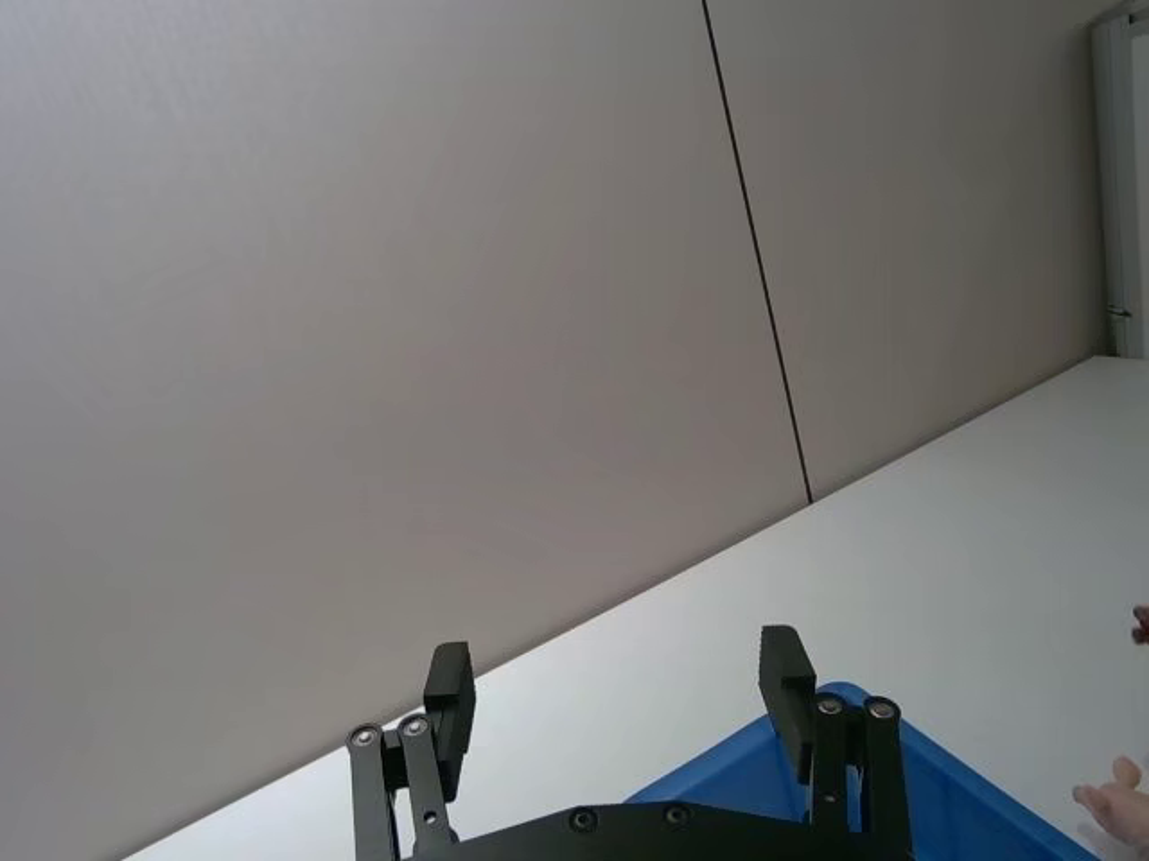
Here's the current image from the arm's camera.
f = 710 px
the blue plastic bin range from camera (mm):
302
